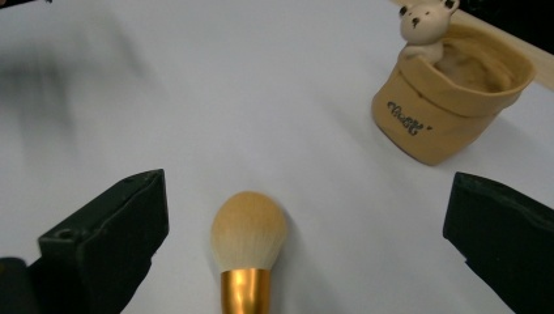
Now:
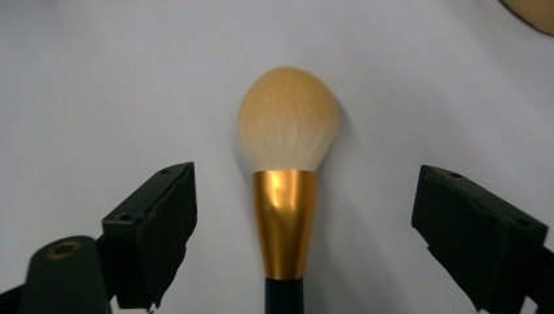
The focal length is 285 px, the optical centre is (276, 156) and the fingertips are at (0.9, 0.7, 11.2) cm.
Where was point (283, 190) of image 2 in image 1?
[244, 285]
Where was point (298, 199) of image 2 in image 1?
[256, 292]
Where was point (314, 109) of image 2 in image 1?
[266, 222]
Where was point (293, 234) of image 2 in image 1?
out of view
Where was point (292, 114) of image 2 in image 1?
[250, 226]
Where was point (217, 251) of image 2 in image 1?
out of view
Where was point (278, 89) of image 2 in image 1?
[241, 208]
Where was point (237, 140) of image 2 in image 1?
[210, 248]
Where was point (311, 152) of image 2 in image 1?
[265, 254]
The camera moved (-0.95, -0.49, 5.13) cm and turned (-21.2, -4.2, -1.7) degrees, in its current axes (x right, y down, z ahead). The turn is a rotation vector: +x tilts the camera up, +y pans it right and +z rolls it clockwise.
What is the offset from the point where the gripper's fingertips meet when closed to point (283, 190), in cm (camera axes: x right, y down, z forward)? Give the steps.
Match in image 1: (244, 285)
Lens distortion: small
With the camera's turn undone = (244, 285) rotated by (21.2, 4.2, 1.7) degrees = (265, 171)
Disparity in y = 171 − 190 = -19 px
Pixels from centre = 171 − 156 = 15 px
Depth = (focal length × move down − pixels from centre × move ahead) / disparity = (285 × (-0.49) − 15 × 5.13) / (-19) = (-139.65 − 76.95) / (-19) = -216.6 / (-19) = 11.4 cm
Right of the camera = (x − centre x) × depth / focal length = (283 − 276) × 11.4 / 285 = 0.3 cm
Down from the camera = (y − centre y) × depth / focal length = (190 − 156) × 11.4 / 285 = 1.4 cm
Offset = (right, down, depth) − fingertips = (0.3, 1.4, 11.4) − (0.9, 0.7, 11.2) = (-0.6, 0.7, 0.2) cm
Between the fingers? yes
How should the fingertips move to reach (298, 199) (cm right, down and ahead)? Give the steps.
Match in image 1: (256, 292)
Lens distortion: small
With the camera's turn undone = (256, 292) rotated by (21.2, 4.2, 1.7) degrees = (276, 177)
Disparity in x = 276 − 298 = -22 px
Pixels from centre = 276 − 276 = 0 px
Depth = (focal length × move right − pixels from centre × move ahead) / disparity = (285 × (-0.95) − 0 × 5.13) / (-22) = (-270.75 − 0) / (-22) = -270.75 / (-22) = 12.3 cm
Right of the camera = (x − centre x) × depth / focal length = (298 − 276) × 12.3 / 285 = 0.9 cm
Down from the camera = (y − centre y) × depth / focal length = (199 − 156) × 12.3 / 285 = 1.9 cm
Offset = (right, down, depth) − fingertips = (0.9, 1.9, 12.3) − (0.9, 0.7, 11.2) = (0.0, 1.2, 1.1) cm
Between the fingers? maybe
